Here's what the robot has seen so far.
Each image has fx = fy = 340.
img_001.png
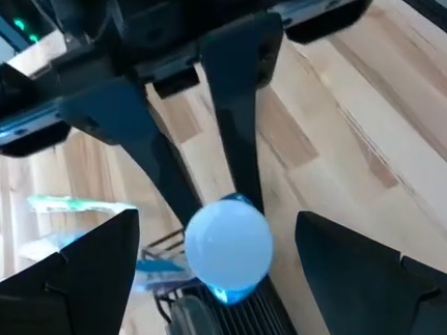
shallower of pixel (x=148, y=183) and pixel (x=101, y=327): Pixel (x=101, y=327).
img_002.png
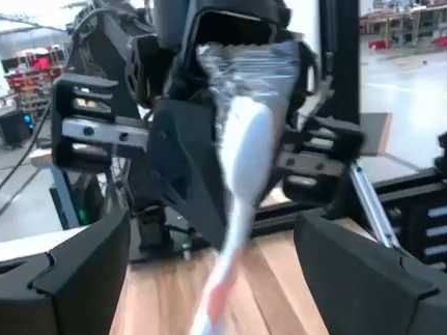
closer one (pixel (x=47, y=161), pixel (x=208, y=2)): Pixel (x=208, y=2).
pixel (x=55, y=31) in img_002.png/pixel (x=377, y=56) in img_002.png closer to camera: Pixel (x=55, y=31) in img_002.png.
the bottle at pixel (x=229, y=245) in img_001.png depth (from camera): 8.3 centimeters.
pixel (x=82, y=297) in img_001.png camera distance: 6.1 centimeters.
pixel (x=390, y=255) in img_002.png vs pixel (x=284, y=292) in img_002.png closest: Pixel (x=390, y=255) in img_002.png.
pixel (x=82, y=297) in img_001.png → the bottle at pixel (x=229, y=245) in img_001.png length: 3.6 centimeters.
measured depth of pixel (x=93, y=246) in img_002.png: 7.6 centimeters.
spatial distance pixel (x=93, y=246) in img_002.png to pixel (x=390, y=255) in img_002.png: 6.7 centimeters.
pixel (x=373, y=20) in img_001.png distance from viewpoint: 42.8 centimeters.
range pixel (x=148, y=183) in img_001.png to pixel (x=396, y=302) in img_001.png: 36.8 centimeters.
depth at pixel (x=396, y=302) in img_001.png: 6.6 centimeters.
